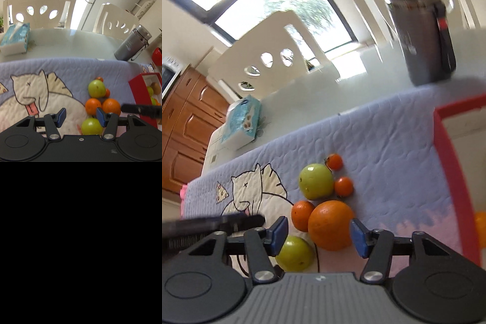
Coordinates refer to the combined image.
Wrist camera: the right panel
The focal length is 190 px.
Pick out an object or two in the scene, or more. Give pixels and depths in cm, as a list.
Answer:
- big orange (330,224): 18.2 cm
- red-rimmed box (453,174): 14.0 cm

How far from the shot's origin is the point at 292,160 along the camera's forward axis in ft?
0.967

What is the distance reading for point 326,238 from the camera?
0.183 m

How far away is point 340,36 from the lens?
151.8 cm

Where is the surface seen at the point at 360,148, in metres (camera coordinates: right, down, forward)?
(0.049, -0.018, 0.245)

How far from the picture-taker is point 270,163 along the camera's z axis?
1.041 ft

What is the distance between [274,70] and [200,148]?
109.3cm

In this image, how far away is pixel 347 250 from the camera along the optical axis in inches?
7.98

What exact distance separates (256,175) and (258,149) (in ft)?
0.180

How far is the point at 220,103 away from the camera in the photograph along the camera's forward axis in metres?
1.503

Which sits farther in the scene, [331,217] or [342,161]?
[342,161]

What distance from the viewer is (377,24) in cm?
36.8

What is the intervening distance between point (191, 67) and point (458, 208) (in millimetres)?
1930

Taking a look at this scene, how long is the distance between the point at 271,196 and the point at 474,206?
0.953 feet

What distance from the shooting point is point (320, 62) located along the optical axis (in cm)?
47.3

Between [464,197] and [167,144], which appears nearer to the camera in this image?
[464,197]

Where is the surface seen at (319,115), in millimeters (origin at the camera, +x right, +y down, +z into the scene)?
(-8, -90, 348)

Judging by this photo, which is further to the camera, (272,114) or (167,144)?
(167,144)
